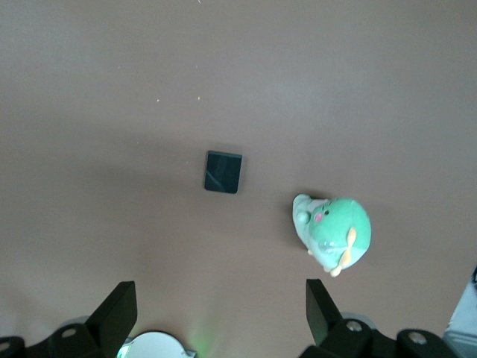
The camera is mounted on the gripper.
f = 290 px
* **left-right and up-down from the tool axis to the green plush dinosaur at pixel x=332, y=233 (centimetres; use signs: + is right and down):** [16, 6]
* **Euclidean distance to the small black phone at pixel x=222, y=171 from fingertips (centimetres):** 45
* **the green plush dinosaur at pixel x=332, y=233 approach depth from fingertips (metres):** 0.29
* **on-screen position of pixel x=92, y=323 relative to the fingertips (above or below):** below
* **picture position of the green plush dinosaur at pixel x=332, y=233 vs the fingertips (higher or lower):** higher
